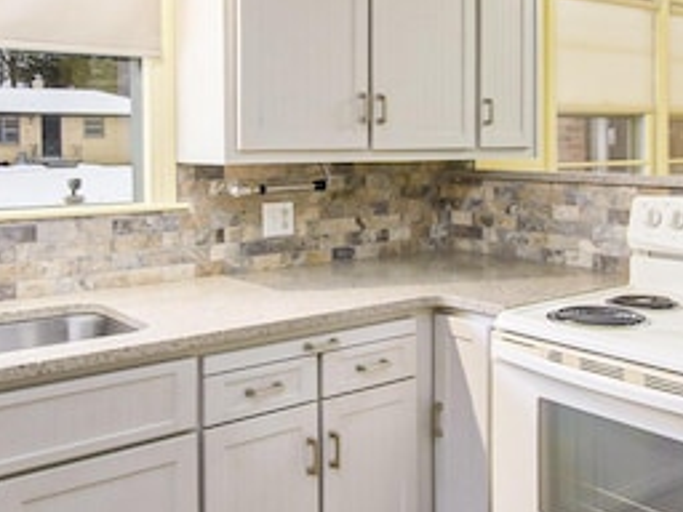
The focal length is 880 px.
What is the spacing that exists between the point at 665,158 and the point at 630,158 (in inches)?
9.8

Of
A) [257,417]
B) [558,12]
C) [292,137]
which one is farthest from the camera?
[558,12]

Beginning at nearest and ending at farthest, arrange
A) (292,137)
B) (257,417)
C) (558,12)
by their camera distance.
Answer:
(257,417) → (292,137) → (558,12)

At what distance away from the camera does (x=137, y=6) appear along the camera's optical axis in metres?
2.57

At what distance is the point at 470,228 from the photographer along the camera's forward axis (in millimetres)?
3304

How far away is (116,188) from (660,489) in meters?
1.70

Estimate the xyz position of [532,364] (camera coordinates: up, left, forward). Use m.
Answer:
(-0.26, -0.46, 2.11)

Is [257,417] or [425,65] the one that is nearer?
[257,417]

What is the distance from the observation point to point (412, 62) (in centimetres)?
280

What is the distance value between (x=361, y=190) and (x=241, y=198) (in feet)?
1.69

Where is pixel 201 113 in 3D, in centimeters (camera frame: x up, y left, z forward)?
(41, 41, 255)

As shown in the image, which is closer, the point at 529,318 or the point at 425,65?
the point at 529,318

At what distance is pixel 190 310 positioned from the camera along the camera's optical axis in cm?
222

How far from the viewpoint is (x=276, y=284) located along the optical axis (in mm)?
2617

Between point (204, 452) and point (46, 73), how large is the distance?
1.21 m

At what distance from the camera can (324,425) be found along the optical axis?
2.23m

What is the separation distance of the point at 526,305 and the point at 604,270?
67 cm

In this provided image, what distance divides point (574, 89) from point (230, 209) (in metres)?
2.11

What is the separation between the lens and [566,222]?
2.96m

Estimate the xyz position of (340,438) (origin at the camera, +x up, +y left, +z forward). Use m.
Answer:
(-0.48, 0.00, 2.27)

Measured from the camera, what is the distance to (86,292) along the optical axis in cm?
247

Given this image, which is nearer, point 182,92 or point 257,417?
point 257,417

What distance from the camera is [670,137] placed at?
487cm
